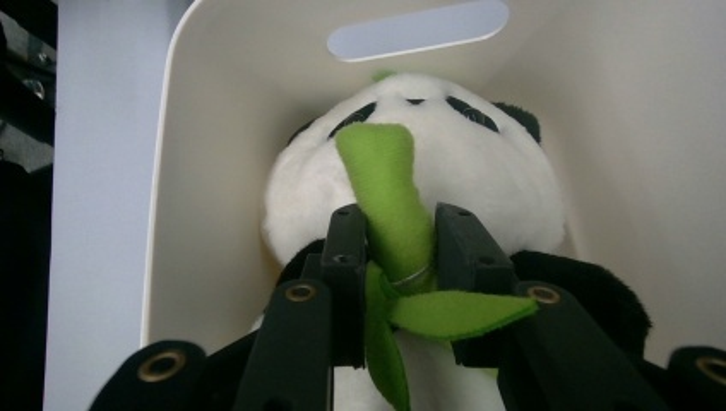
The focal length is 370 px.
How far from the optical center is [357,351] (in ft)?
0.264

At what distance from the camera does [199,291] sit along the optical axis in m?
0.138

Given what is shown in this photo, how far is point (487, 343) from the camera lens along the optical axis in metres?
0.075

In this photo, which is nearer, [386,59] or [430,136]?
[430,136]

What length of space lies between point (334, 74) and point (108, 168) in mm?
222

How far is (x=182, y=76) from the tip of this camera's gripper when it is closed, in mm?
92

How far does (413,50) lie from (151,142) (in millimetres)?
228

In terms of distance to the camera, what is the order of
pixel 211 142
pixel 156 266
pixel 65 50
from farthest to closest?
pixel 65 50 > pixel 211 142 > pixel 156 266

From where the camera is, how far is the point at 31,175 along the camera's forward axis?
0.445m

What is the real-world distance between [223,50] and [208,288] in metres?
0.094

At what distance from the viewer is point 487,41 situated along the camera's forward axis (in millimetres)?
187

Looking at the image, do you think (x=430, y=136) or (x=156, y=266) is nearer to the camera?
(x=156, y=266)

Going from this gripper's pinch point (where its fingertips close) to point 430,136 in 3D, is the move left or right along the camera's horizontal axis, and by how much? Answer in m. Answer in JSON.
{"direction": "right", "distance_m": 0.020}

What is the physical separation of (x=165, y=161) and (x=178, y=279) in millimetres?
41

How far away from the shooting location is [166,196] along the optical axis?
5.02 inches

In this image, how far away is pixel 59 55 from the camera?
33.6 cm

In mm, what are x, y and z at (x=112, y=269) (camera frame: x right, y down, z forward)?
(-189, 48, 279)

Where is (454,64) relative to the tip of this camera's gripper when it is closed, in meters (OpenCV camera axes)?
(0.040, -0.083, 0.087)

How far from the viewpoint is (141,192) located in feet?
0.952

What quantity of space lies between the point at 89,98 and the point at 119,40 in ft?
0.193

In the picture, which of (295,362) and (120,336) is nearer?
(295,362)

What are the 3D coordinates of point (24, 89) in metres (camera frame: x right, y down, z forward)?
(-0.453, -0.155, 0.496)

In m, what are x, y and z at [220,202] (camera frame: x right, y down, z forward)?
(-0.060, -0.001, 0.156)

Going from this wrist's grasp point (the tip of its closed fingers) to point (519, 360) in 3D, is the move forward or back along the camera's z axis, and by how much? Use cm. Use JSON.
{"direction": "back", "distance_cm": 5.1}

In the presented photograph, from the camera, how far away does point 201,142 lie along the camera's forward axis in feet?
0.474

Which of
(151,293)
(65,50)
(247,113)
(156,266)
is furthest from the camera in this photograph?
(65,50)

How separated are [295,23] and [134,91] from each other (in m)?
0.227
